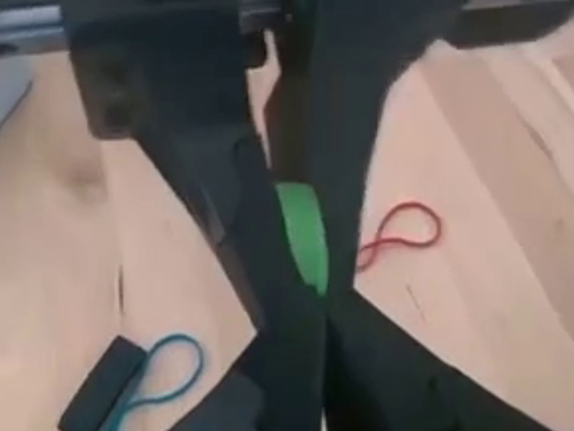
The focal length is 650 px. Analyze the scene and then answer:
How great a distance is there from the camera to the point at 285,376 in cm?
7.4

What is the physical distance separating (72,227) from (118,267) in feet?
0.15

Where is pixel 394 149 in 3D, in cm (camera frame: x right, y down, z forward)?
(7.2, -4.4, 44.1)

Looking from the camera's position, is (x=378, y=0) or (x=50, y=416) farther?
(x=50, y=416)

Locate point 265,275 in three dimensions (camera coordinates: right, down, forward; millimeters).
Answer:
(-4, 11, 121)

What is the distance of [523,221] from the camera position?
0.41 metres

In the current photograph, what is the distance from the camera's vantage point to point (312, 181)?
127mm

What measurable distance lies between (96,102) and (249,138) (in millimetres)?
36

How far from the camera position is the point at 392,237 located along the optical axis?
0.40 meters

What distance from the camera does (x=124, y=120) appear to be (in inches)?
5.38

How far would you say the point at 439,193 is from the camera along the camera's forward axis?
0.42 metres

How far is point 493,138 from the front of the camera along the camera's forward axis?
446mm

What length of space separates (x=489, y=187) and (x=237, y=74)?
33.0cm

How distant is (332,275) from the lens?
0.13 metres

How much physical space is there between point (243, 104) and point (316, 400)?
0.07m

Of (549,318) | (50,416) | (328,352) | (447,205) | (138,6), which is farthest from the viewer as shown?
(447,205)

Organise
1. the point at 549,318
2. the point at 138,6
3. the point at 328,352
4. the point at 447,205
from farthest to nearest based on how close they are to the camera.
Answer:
1. the point at 447,205
2. the point at 549,318
3. the point at 138,6
4. the point at 328,352

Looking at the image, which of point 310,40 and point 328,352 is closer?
point 328,352

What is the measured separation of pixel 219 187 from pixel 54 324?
28.7cm

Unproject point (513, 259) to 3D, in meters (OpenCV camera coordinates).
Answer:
(0.135, 0.026, 0.393)

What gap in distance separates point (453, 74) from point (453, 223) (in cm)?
13.1

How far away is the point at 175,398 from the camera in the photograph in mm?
347

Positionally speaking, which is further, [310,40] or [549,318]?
[549,318]
